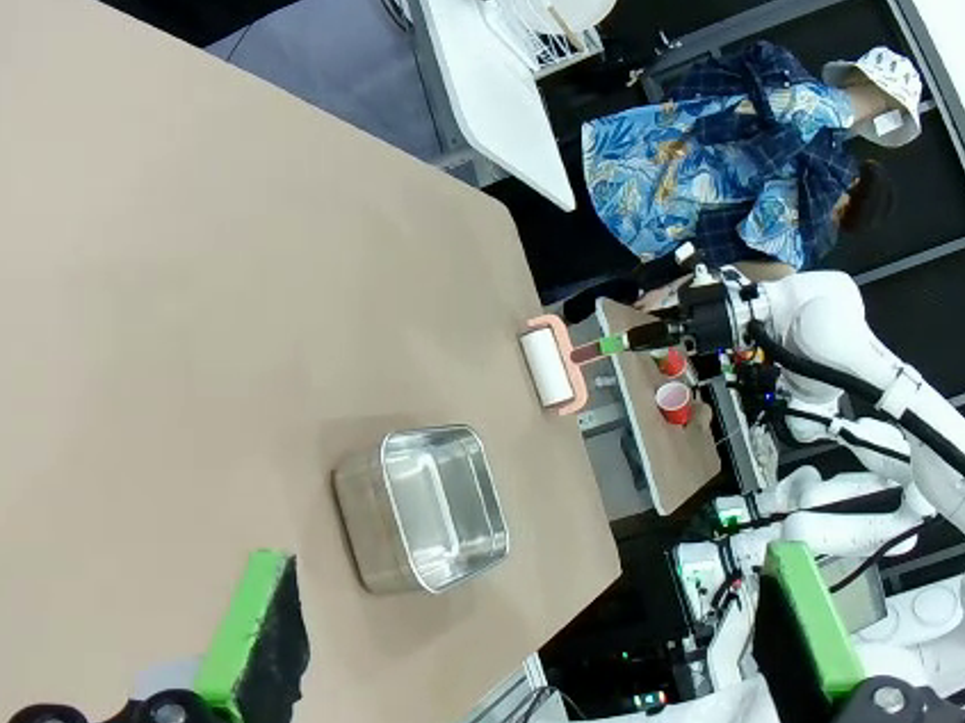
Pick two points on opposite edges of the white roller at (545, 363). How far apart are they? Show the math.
Actual size: about 9.7 cm
Endpoints: (535, 332), (558, 401)
Size in pixels = sqrt((558 - 535)^2 + (401 - 332)^2) = 73 px
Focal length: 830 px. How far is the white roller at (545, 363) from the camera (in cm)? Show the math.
Distance from the camera = focal length * actual size / size in pixels = 830 * 9.7 / 73 = 110.3 cm
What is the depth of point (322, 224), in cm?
73.5
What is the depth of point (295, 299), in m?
0.66
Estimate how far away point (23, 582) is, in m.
0.34
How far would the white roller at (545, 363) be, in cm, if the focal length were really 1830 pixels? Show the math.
Distance from the camera = focal length * actual size / size in pixels = 1830 * 9.7 / 73 = 243.2 cm
